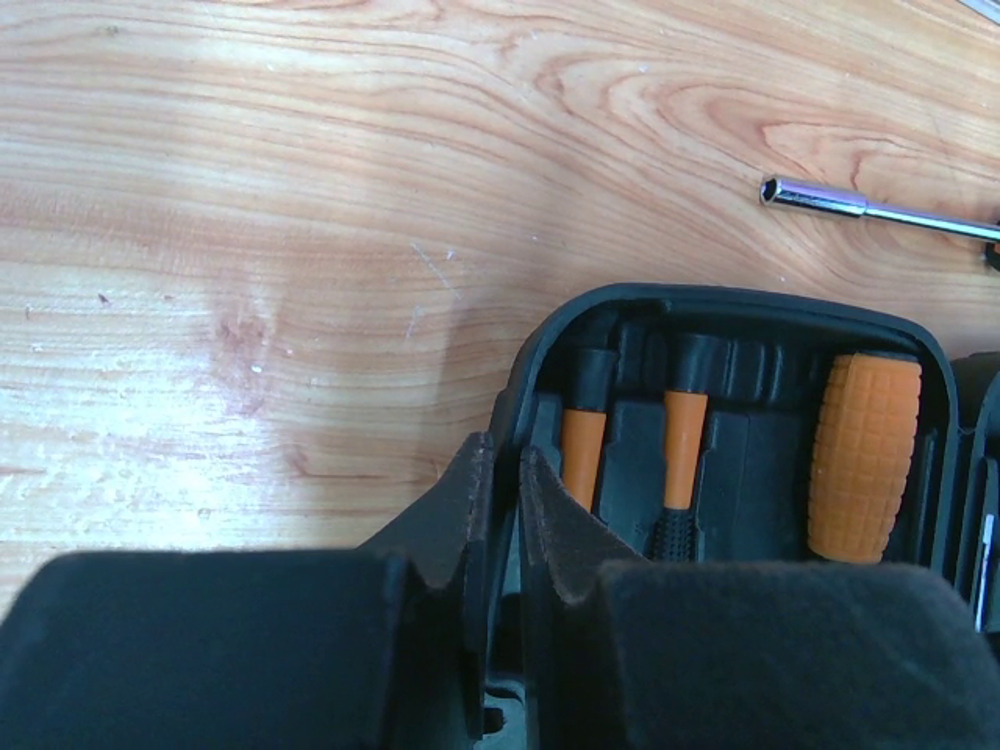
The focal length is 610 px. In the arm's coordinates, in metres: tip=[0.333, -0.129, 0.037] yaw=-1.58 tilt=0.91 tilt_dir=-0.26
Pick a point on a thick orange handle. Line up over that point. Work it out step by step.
Thick orange handle: pixel (685, 407)
Where the gripper would land: (480, 444)
Offset right in the image: about 0.052 m
Offset up in the image: about 0.012 m
Image right, in the arm's axes = (cos(yaw), sin(yaw)) = (cos(-1.58), sin(-1.58)) = (-0.009, -1.000)
Image up, in the arm's axes = (-sin(yaw), cos(yaw)) = (1.000, -0.009)
Move = offset right * image right + offset up * image up = 0.052 * (-0.009, -1.000) + 0.012 * (1.000, -0.009) = (0.012, -0.052) m
Goal = tip + move = (0.333, -0.129) + (0.012, -0.052) = (0.345, -0.181) m
Length of the move = sqrt(0.012^2 + (-0.052)^2) = 0.053 m
Lined up before the move (within 0.02 m)? 0.053 >= 0.02, so no
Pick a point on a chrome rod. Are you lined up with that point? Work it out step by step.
Chrome rod: pixel (778, 191)
Where the gripper would land: (480, 444)
Offset right in the image: about 0.093 m
Offset up in the image: about 0.080 m
Image right, in the arm's axes = (cos(yaw), sin(yaw)) = (cos(-1.58), sin(-1.58)) = (-0.009, -1.000)
Image up, in the arm's axes = (-sin(yaw), cos(yaw)) = (1.000, -0.009)
Move = offset right * image right + offset up * image up = 0.093 * (-0.009, -1.000) + 0.080 * (1.000, -0.009) = (0.079, -0.094) m
Goal = tip + move = (0.333, -0.129) + (0.079, -0.094) = (0.412, -0.223) m
Length of the move = sqrt(0.079^2 + (-0.094)^2) = 0.123 m
Lined up (within 0.02 m)? 0.123 >= 0.02, so no
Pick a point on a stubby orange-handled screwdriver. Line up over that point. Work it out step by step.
Stubby orange-handled screwdriver: pixel (863, 452)
Where the gripper would land: (480, 444)
Offset right in the image: about 0.107 m
Offset up in the image: about 0.000 m
Image right, in the arm's axes = (cos(yaw), sin(yaw)) = (cos(-1.58), sin(-1.58)) = (-0.009, -1.000)
Image up, in the arm's axes = (-sin(yaw), cos(yaw)) = (1.000, -0.009)
Move = offset right * image right + offset up * image up = 0.107 * (-0.009, -1.000) + 0.000 * (1.000, -0.009) = (-0.001, -0.107) m
Goal = tip + move = (0.333, -0.129) + (-0.001, -0.107) = (0.332, -0.236) m
Length of the move = sqrt((-0.001)^2 + (-0.107)^2) = 0.107 m
Lined up before the move (within 0.02 m)? 0.107 >= 0.02, so no
